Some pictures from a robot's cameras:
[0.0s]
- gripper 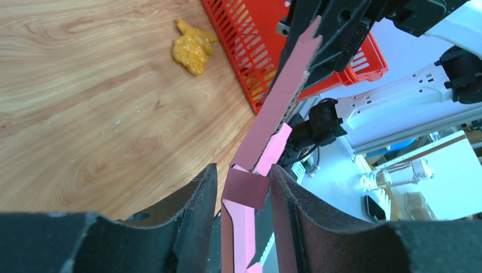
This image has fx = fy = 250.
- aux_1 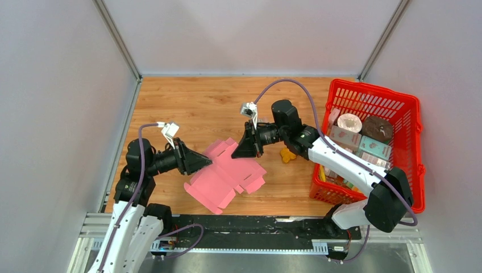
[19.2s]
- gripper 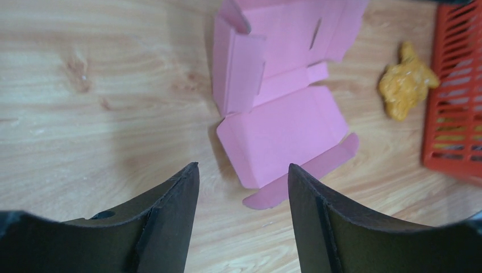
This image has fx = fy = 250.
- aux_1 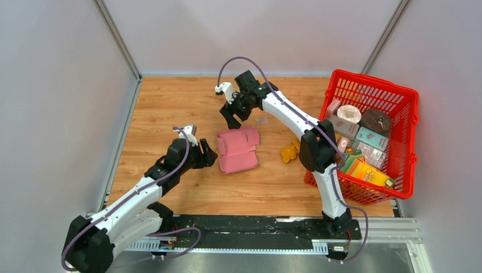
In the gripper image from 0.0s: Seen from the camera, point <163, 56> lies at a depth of 17.8 inches.
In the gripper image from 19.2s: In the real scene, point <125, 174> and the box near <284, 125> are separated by 6.5 inches, point to point.
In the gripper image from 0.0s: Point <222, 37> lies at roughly 22.4 inches from the camera.
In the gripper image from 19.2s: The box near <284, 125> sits 10.8 inches from the camera.
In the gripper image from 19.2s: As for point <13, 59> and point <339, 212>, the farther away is point <13, 59>.
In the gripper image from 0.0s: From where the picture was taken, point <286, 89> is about 6.9 inches away.
